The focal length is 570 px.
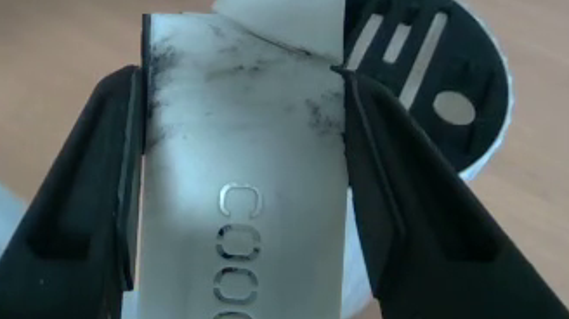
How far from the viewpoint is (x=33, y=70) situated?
1.676 feet

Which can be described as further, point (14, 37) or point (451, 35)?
point (14, 37)

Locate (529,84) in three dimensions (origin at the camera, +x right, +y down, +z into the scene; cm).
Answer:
(23.2, -7.4, 57.8)

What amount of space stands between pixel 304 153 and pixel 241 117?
15mm

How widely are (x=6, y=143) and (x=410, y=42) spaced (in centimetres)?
34.8

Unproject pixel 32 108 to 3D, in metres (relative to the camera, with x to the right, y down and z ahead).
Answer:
(-0.230, -0.045, 0.487)

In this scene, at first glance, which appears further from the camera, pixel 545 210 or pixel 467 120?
pixel 545 210

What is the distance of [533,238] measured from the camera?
486 mm

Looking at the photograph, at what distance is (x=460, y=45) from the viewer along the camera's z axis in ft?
0.989

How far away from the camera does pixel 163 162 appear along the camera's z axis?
0.390ft

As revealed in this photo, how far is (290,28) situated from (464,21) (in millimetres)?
209

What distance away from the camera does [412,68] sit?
29.7 centimetres

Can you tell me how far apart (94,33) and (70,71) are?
0.055 metres

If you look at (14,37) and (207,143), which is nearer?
(207,143)

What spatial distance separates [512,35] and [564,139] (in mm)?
126

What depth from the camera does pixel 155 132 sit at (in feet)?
0.392

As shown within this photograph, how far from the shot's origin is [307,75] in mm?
124

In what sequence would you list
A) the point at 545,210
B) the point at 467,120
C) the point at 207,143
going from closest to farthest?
the point at 207,143 → the point at 467,120 → the point at 545,210

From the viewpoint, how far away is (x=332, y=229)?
0.406ft

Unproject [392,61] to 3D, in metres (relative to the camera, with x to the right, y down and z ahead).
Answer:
(0.054, -0.051, 0.298)

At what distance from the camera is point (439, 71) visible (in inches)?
11.65

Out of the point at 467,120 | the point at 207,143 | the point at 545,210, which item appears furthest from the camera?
the point at 545,210

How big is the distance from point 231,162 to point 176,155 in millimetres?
12
